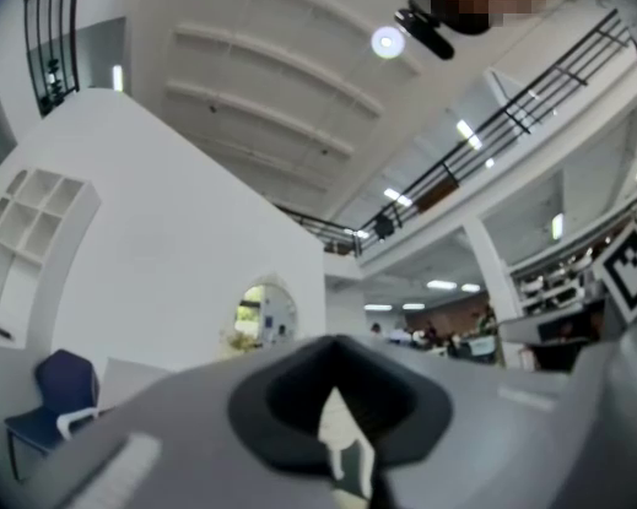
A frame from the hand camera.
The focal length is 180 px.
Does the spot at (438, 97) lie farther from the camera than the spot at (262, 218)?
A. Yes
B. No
A. Yes
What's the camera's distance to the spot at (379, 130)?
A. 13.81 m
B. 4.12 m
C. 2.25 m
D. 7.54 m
B. 4.12 m
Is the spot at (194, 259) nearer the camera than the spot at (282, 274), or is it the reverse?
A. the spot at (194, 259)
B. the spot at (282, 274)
A. the spot at (194, 259)
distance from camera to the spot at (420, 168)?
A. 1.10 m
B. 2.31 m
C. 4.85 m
C. 4.85 m
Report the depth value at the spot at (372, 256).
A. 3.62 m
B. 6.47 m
A. 3.62 m
